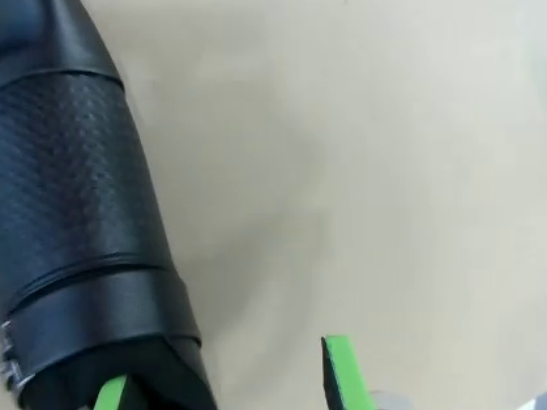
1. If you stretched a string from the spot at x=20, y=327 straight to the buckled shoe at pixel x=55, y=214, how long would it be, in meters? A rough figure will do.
about 0.04 meters
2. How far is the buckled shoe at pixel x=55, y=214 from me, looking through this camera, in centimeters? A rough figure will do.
about 14 centimeters
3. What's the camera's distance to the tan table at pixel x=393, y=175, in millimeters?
about 258 millimeters
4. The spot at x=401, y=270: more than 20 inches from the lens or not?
no
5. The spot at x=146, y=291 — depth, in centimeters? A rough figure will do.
about 15 centimeters
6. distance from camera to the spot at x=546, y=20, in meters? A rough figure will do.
about 0.27 meters
